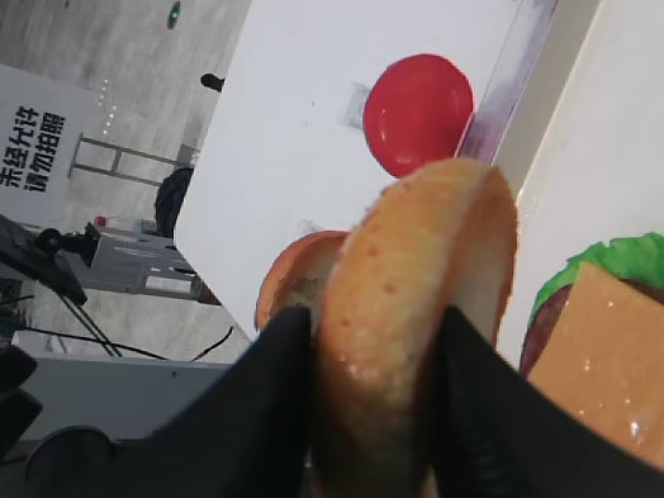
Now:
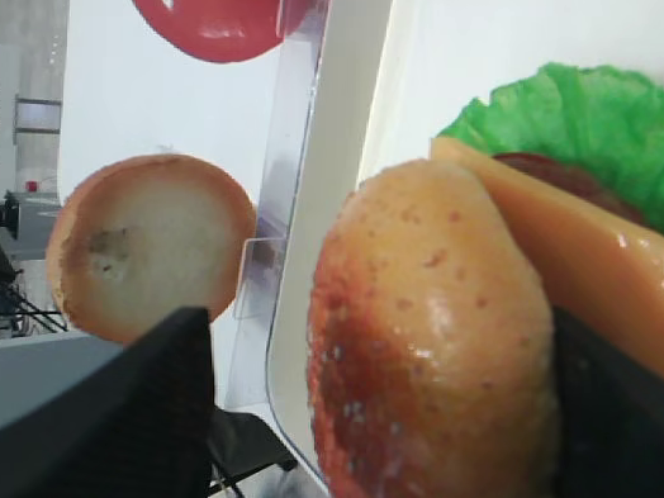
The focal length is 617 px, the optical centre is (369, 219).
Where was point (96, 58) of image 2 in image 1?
[243, 139]
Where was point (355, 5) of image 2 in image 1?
[509, 161]
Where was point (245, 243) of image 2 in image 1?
hidden
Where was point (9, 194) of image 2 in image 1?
[90, 226]
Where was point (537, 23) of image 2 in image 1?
[639, 200]
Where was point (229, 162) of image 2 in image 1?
hidden
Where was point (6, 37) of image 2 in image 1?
[69, 76]
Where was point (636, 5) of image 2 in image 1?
out of view
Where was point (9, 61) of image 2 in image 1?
[82, 102]
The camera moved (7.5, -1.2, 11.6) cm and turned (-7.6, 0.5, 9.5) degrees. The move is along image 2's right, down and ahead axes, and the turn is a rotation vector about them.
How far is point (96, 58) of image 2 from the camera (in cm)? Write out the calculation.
Match in image 1: (243, 139)
Lens distortion: small
Corrected for the turn = (243, 139) rotated by (7.6, -0.5, -9.5) degrees = (216, 77)
Shift in x = 216 - 96 = 120 px
Pixels from centre = 216 - 369 = -153 px
Depth = (focal length * move right - pixels from centre * move ahead) / shift = (617 * 7.5 - (-153) * 11.6) / 120 = (4627.5 - (-1774.8)) / 120 = 6402.3 / 120 = 53.4 cm
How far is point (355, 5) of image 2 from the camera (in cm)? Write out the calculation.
Match in image 1: (509, 161)
Lens distortion: small
Corrected for the turn = (509, 161) rotated by (7.6, -0.5, -9.5) degrees = (488, 55)
Shift in x = 488 - 355 = 133 px
Pixels from centre = 488 - 369 = 119 px
Depth = (focal length * move right - pixels from centre * move ahead) / shift = (617 * 7.5 - 119 * 11.6) / 133 = (4627.5 - 1380.4) / 133 = 3247.1 / 133 = 24.4 cm
